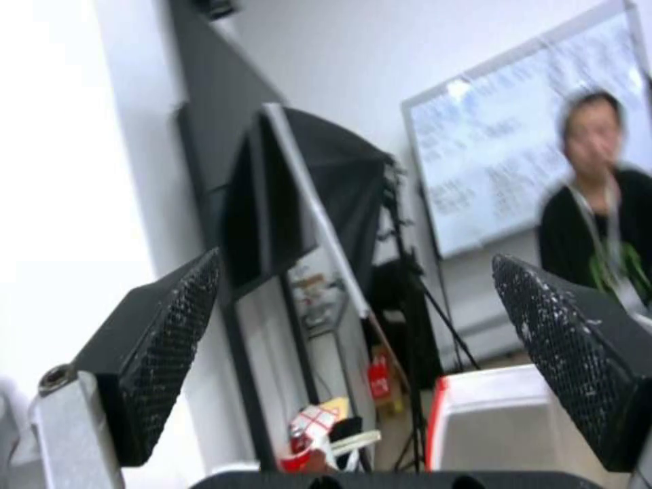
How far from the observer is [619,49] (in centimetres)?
202.3

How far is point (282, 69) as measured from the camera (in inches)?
97.99

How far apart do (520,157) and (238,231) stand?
2034mm

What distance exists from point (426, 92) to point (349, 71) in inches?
22.45

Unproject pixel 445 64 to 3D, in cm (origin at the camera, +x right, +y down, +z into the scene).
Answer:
(83.2, -94.4, 228.0)

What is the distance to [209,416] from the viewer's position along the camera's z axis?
857mm

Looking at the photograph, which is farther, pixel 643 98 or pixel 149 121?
pixel 643 98

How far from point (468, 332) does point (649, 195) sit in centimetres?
138.8

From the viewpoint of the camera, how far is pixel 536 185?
2.166 meters

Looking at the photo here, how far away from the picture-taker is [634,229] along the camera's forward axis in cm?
134.3

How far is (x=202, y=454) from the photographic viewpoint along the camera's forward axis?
805 mm

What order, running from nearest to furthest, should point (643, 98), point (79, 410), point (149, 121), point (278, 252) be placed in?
1. point (79, 410)
2. point (149, 121)
3. point (278, 252)
4. point (643, 98)

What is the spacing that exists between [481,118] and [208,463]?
7.170 ft

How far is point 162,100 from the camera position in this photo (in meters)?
0.966

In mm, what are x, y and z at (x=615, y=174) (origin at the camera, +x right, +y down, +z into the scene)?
(1212, -220, 1356)

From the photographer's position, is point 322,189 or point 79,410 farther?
point 322,189

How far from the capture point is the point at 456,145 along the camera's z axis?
2.232 metres
